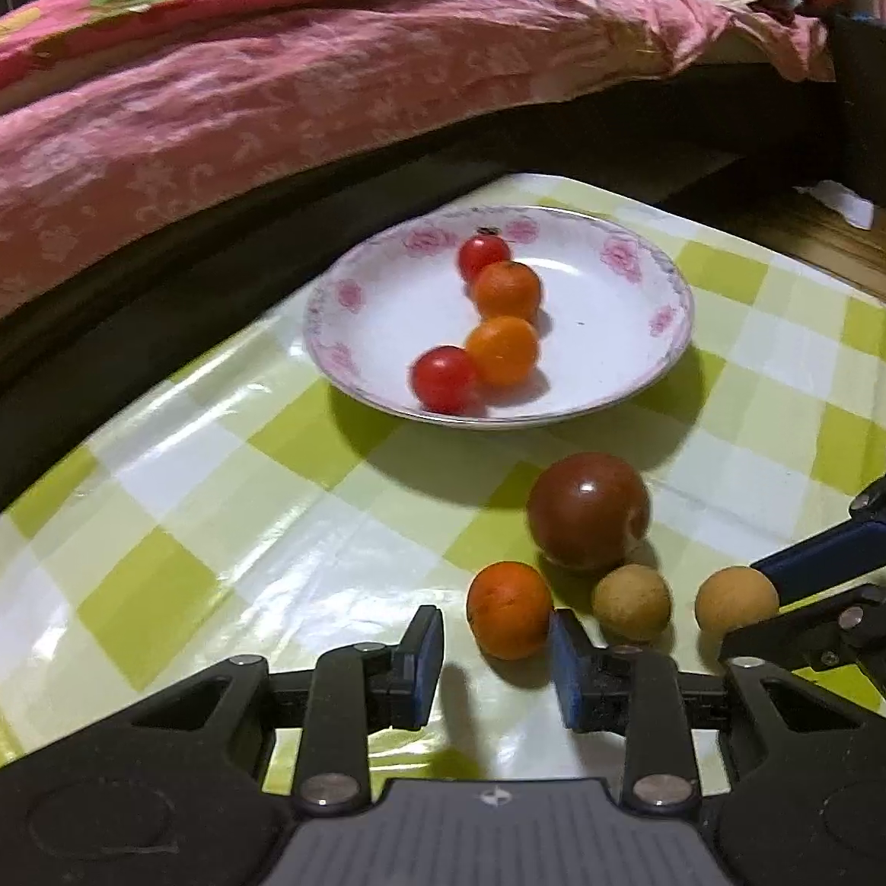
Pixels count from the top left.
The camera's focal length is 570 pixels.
Prompt: I'd like to know the width of the large dark tomato. I need it in centimetres.
Response: 4.2 cm

Prompt: Who's farther from the camera here, the large dark tomato or the white flowered plate?
Response: The white flowered plate

Prompt: Which is the more faraway one, the tan longan or the pink quilt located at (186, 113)?
Response: The pink quilt

